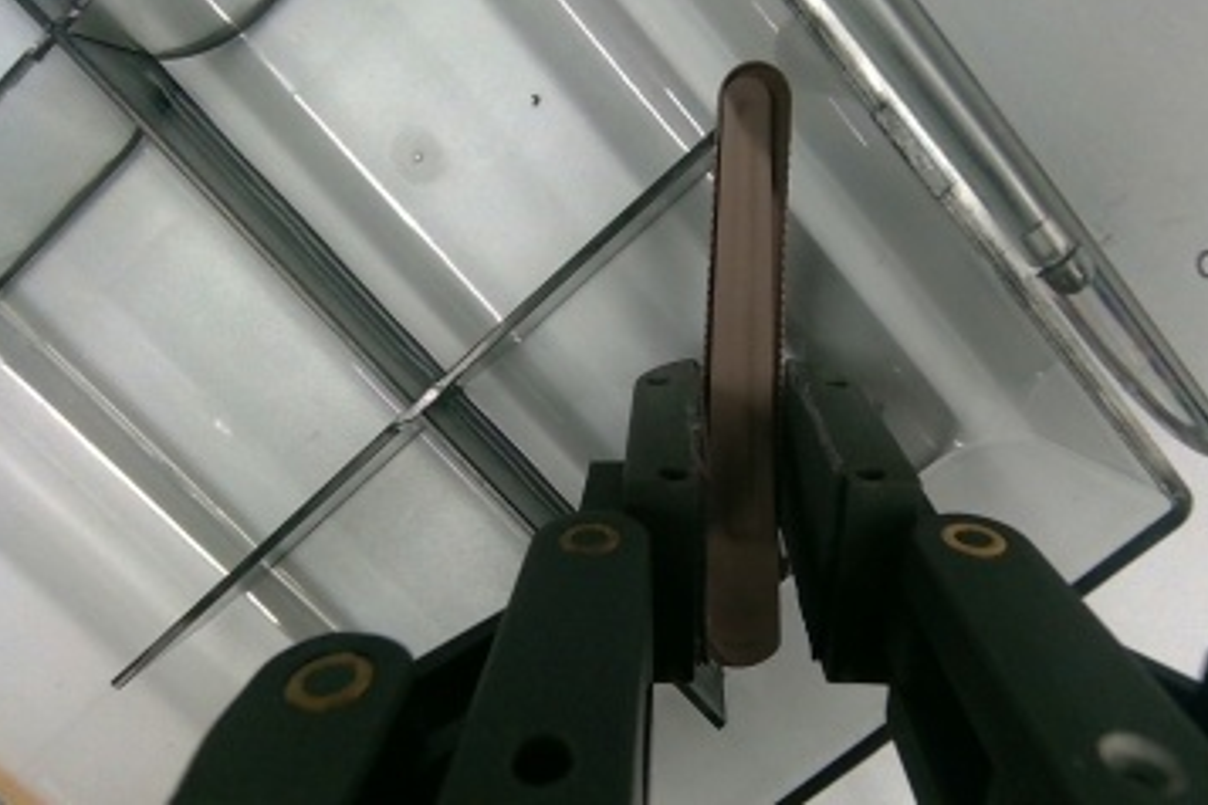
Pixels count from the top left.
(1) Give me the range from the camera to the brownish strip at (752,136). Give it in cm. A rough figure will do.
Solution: ~8 centimetres
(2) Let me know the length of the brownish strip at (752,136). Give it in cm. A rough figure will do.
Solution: ~7 centimetres
